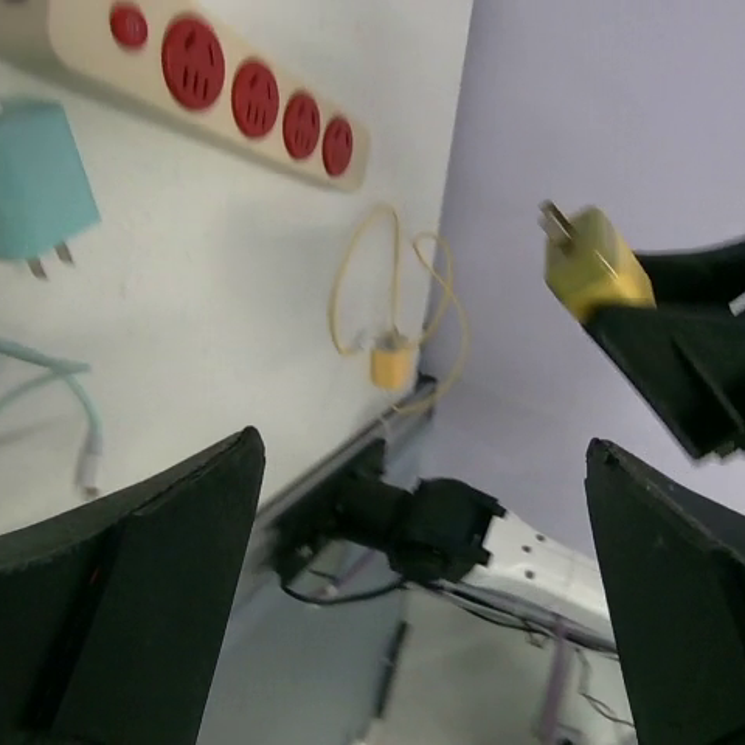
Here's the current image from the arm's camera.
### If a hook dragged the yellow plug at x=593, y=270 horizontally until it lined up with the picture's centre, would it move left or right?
left

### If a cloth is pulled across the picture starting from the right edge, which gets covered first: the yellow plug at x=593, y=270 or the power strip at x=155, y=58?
the yellow plug

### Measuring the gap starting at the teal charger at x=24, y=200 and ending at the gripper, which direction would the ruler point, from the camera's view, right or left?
right

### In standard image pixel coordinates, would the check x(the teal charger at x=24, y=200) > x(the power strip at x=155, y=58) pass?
no

